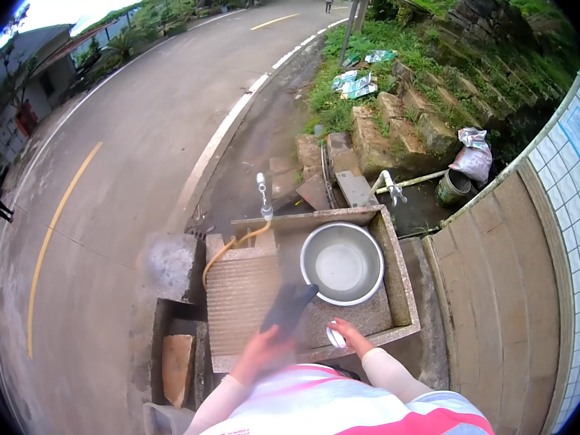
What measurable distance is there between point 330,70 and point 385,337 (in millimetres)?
3661

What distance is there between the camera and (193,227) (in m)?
2.178

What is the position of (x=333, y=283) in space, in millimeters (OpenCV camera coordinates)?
(196, 295, 959)

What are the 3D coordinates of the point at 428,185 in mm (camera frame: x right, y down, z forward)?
(1489, -343, 2048)

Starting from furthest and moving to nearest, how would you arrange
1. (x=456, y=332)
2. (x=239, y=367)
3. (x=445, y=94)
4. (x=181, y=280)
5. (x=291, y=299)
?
(x=445, y=94), (x=456, y=332), (x=291, y=299), (x=181, y=280), (x=239, y=367)

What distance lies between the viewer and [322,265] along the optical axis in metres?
0.990

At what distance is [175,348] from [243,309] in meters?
0.308

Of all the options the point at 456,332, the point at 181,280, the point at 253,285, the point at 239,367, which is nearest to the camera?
the point at 239,367

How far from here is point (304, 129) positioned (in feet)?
8.588

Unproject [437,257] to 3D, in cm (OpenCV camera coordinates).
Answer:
(111.2, 30.4, 139.4)

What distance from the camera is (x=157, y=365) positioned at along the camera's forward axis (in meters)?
0.566

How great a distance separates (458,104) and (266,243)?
2.426 m

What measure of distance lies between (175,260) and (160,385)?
1.624 feet

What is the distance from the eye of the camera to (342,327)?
59.3cm

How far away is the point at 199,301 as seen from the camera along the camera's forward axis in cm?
74.5

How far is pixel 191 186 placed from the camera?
229.6 centimetres

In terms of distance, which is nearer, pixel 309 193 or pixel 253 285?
pixel 253 285

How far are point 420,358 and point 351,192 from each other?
1.514 meters

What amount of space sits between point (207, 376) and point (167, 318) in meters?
0.265

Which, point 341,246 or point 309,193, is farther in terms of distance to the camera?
point 309,193

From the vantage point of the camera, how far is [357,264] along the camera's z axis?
3.206ft

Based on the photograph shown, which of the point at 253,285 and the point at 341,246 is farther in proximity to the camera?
the point at 341,246

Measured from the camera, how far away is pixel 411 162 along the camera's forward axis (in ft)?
6.187
